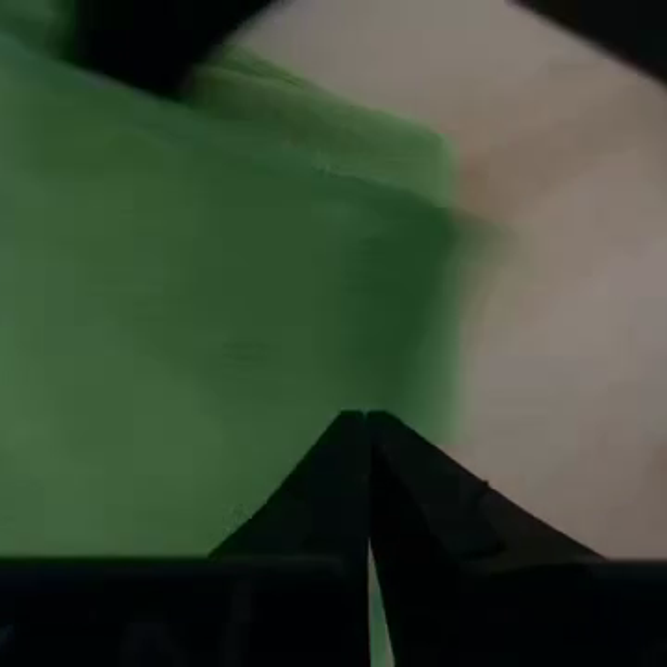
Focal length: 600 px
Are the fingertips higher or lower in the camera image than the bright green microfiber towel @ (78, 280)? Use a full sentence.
In the camera image, the fingertips appear lower than the bright green microfiber towel @ (78, 280).
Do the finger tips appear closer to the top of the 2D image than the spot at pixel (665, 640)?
Yes.
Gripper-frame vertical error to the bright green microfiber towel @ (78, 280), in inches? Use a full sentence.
The TCP, moving up or down in the end effector's frame to center on the bright green microfiber towel @ (78, 280), needs to go 0.8 in up.
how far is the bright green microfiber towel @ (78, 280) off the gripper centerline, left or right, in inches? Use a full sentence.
With respect to the gripper tips, the lateral displacement of the bright green microfiber towel @ (78, 280) is 2.5 in left.
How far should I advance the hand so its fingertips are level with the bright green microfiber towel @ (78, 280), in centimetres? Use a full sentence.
The along-axis distance from the fingertips to the bright green microfiber towel @ (78, 280) works out to 3.5 cm.
